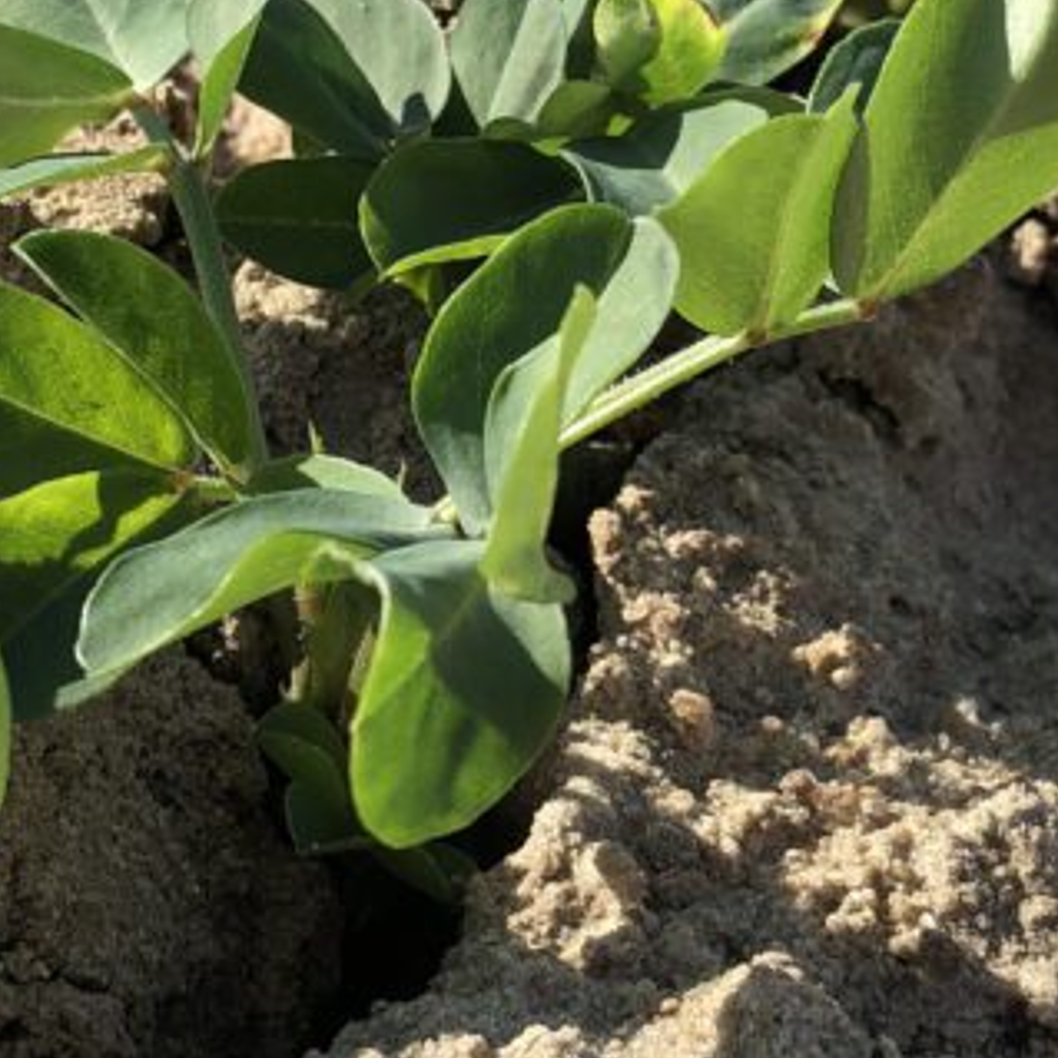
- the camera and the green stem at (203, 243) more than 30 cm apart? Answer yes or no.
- Yes
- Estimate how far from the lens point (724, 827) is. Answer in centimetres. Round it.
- 43 cm
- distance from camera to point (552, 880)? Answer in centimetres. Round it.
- 42 cm
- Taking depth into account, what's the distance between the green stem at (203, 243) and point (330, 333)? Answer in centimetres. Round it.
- 4 cm
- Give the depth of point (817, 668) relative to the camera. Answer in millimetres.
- 451 mm
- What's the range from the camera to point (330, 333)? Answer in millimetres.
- 477 mm
